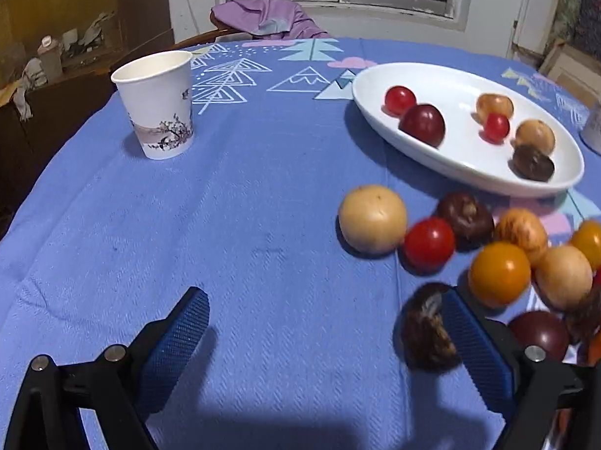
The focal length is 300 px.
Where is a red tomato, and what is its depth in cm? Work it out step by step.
Position in the image: (428, 245)
Edge pixels: (410, 263), (449, 224)
Apparent span = sqrt((449 - 410)**2 + (263 - 224)**2) = 55 px
Physical span ~ 3.1 cm
Depth = focal length * physical span / apparent span = 300 * 3.1 / 55 = 16.9 cm
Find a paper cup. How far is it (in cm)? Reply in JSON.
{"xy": [152, 85], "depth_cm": 18.9}
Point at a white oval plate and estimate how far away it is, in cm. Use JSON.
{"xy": [481, 171], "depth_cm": 18.2}
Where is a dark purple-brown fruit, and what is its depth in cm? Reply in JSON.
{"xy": [423, 123], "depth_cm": 22.1}
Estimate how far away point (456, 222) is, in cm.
17.6
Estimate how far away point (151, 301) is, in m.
0.144
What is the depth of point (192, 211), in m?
0.196
